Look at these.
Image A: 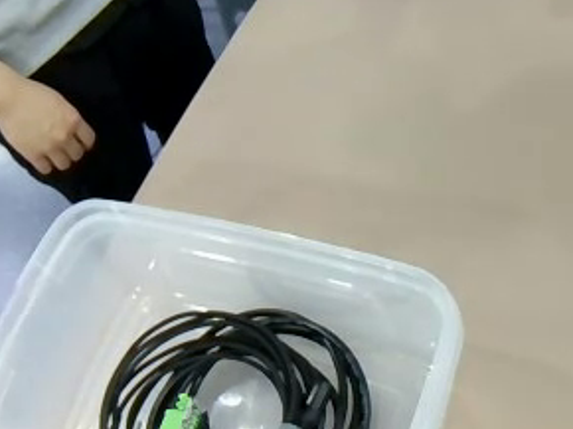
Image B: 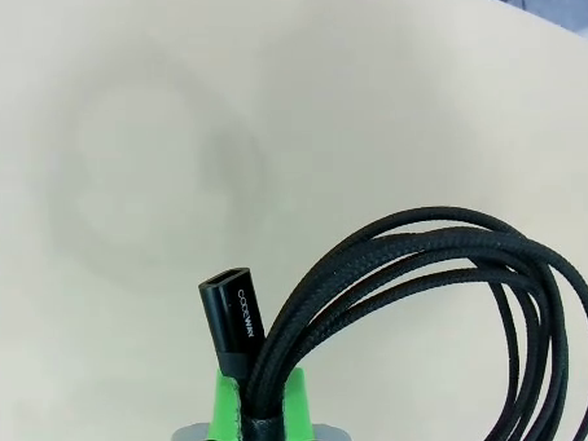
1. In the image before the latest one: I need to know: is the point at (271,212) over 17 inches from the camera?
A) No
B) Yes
B
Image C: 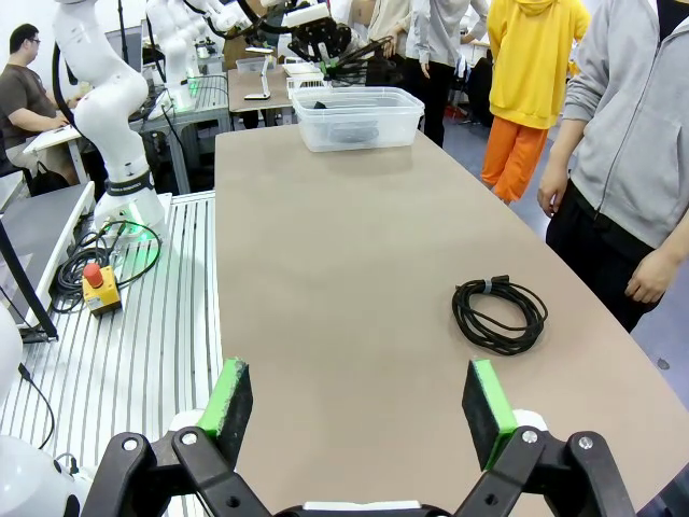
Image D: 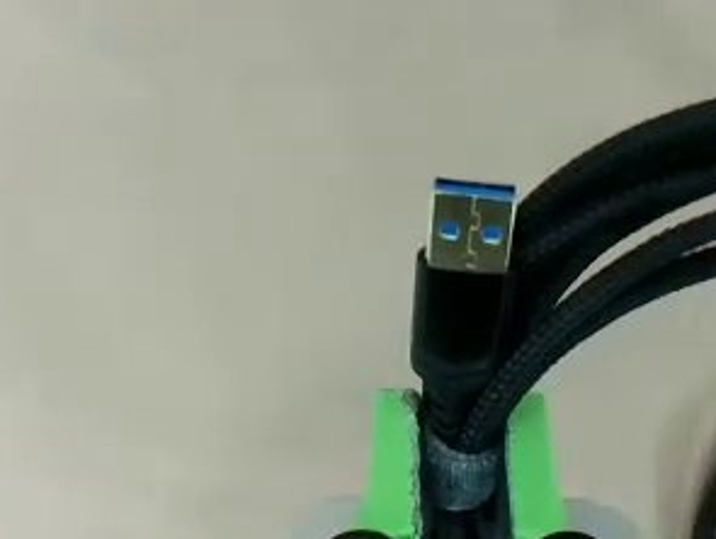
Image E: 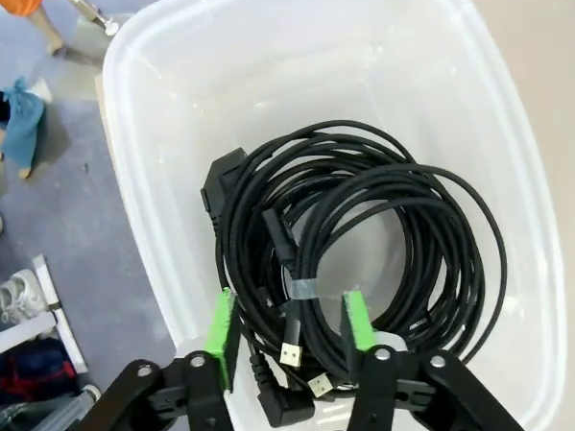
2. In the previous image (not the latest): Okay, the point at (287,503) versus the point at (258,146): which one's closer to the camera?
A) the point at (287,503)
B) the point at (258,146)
B
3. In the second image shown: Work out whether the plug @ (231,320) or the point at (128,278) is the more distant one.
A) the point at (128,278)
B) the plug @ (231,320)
A
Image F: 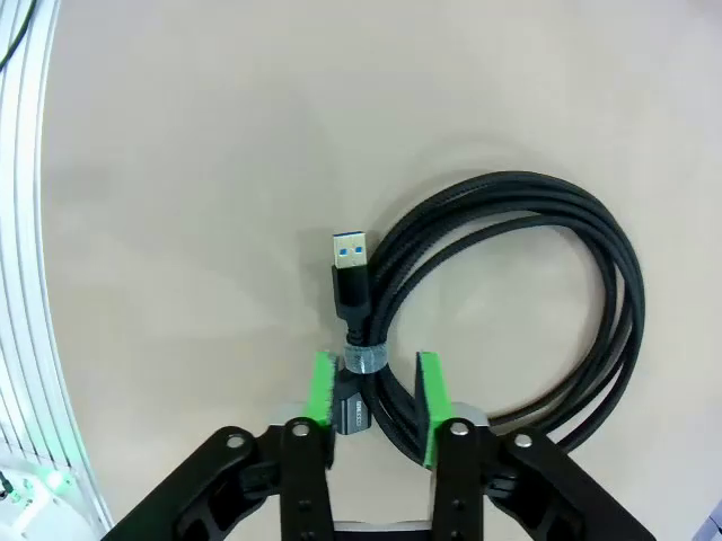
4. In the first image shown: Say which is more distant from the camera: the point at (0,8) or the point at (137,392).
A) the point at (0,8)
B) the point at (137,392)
A
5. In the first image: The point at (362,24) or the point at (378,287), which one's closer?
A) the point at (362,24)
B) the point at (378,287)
B
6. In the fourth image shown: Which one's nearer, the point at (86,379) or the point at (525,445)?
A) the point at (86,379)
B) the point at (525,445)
B
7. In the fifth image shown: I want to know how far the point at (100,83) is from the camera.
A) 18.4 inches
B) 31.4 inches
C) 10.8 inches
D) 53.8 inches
C
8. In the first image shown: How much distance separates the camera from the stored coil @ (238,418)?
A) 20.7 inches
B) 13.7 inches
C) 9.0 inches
A
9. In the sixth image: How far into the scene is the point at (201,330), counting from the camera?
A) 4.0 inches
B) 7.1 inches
B
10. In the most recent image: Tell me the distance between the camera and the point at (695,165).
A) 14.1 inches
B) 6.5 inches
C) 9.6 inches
B
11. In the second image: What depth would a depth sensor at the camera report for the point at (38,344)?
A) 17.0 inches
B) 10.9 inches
B
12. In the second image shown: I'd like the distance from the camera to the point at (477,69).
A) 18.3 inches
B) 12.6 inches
B
